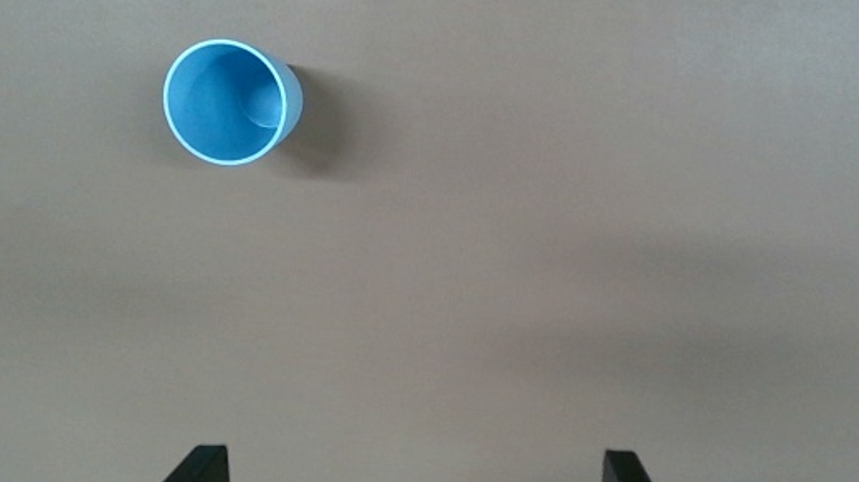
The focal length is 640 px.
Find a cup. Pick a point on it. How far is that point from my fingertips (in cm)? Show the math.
Where the fingertips would meet: at (421, 462), depth ≈ 16.4 cm
Cup: at (230, 96), depth ≈ 48.6 cm
Ahead = object depth − fingertip depth = 48.6 − 16.4 = 32.2 cm
Right of the fingertips ≈ -16.7 cm
Down from the fingertips ≈ -16.2 cm
Total distance = √(ahead² + right² + down²) = √(32.2² + (-16.7)² + (-16.2)²) = 39.7 cm
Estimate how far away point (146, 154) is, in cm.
51.3
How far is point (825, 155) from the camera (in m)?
0.527
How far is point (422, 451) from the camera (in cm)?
58.3
